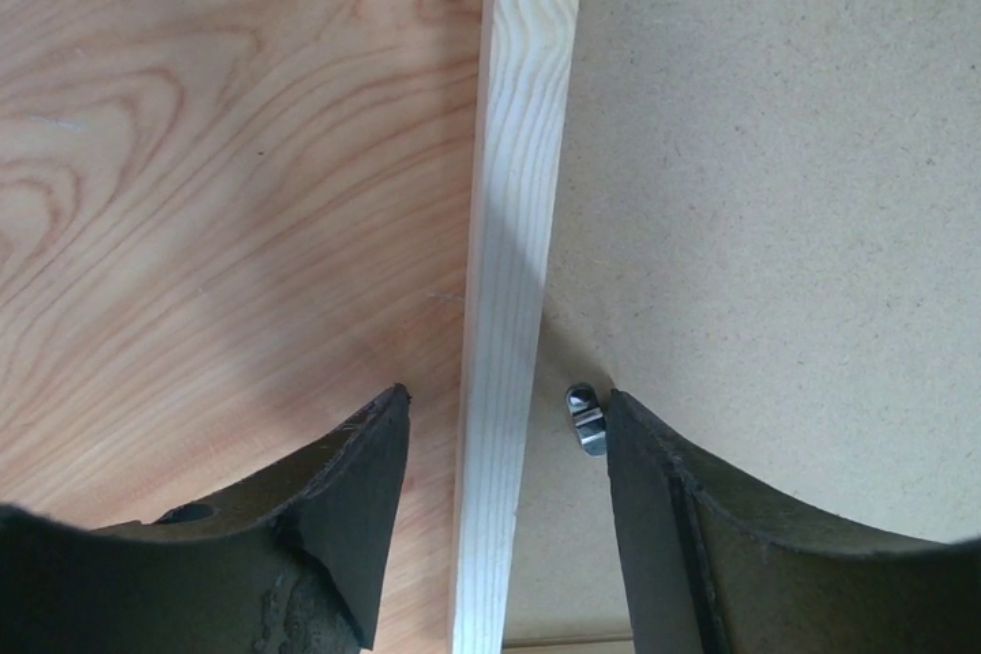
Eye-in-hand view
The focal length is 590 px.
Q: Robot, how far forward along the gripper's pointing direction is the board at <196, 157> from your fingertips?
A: 0.9 inches
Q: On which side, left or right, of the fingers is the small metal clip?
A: right
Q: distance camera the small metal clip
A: 6.2 inches
